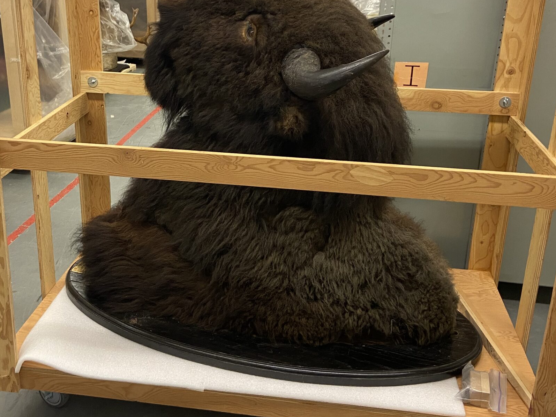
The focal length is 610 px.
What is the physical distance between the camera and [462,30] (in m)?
2.05

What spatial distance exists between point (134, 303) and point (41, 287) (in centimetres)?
59

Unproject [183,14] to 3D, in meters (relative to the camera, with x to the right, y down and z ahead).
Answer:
(-0.24, -0.49, 1.49)

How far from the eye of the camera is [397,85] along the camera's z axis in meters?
2.08

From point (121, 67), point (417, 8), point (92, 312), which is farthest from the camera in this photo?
point (121, 67)

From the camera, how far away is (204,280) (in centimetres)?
162

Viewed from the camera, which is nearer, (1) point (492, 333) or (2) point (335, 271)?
(2) point (335, 271)

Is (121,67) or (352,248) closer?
(352,248)

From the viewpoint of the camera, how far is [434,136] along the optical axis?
220 centimetres

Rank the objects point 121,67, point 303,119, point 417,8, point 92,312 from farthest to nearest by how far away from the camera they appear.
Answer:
point 121,67 > point 417,8 > point 92,312 > point 303,119

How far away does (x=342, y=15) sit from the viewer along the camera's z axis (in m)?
1.47

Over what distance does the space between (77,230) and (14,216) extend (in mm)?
1029

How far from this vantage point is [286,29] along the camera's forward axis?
1.44 m

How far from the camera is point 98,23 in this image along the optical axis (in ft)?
6.13

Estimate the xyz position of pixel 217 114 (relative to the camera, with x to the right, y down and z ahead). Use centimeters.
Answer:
(-15, -24, 151)

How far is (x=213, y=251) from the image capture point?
5.11 ft

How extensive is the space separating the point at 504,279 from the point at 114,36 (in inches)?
123

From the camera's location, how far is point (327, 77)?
132 centimetres

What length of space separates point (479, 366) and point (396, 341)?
236mm

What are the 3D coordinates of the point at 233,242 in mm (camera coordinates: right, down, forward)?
(-114, 84, 1546)

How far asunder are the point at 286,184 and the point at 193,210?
381 mm

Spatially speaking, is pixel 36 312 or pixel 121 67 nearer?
pixel 36 312

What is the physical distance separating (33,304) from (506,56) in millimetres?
1796
